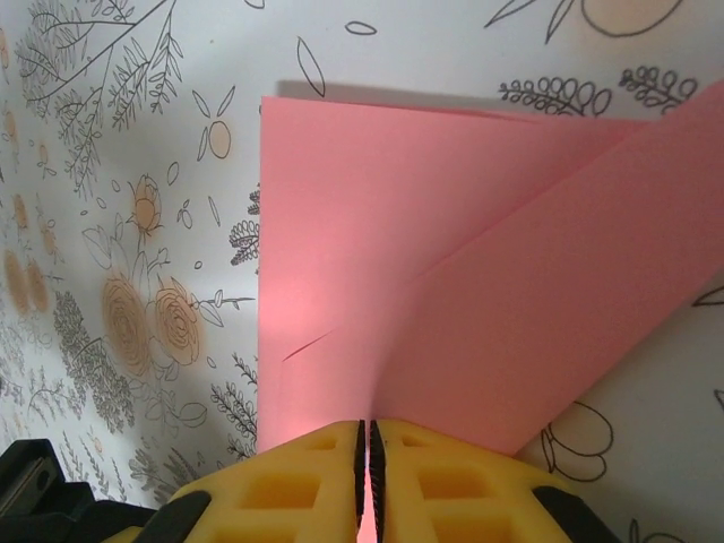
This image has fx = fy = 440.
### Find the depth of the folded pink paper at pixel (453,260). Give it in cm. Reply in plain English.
The folded pink paper at pixel (453,260) sits about 7.7cm away.

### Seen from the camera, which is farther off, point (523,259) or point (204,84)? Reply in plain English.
Farther: point (204,84)

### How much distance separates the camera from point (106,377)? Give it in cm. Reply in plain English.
Approximately 19.3cm.

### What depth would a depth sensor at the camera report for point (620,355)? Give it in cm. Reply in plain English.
Roughly 6.2cm from the viewpoint.

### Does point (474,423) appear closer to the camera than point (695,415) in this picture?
no

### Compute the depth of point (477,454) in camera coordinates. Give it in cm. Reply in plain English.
7.3cm.

